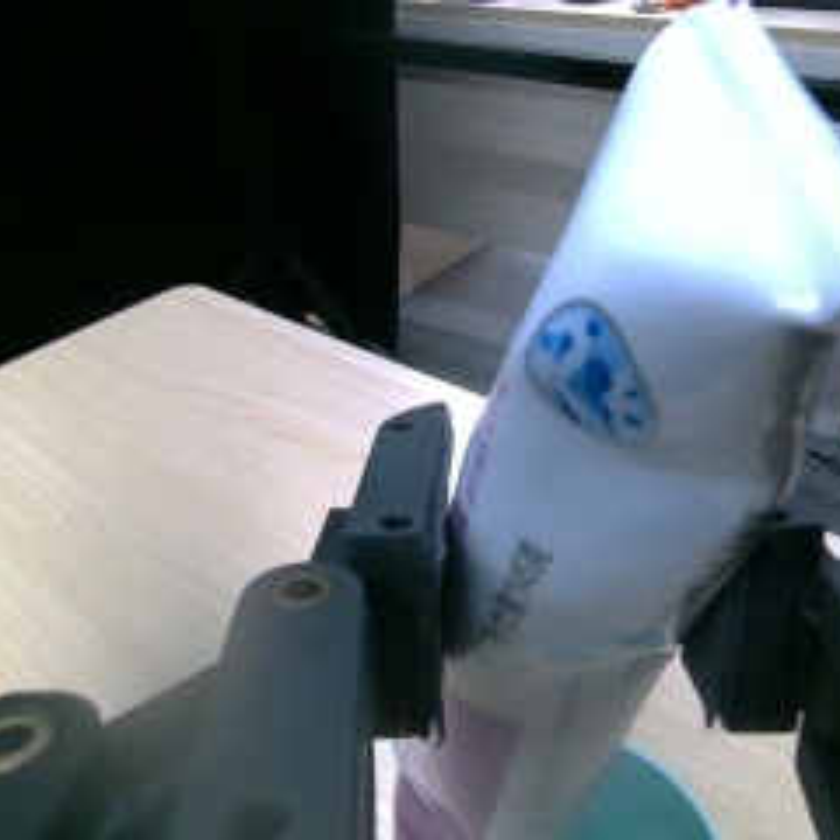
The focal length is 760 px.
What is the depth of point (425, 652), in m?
0.082
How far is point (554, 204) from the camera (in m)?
1.634
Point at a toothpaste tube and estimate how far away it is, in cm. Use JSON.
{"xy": [736, 236], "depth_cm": 5.9}
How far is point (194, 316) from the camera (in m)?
0.673
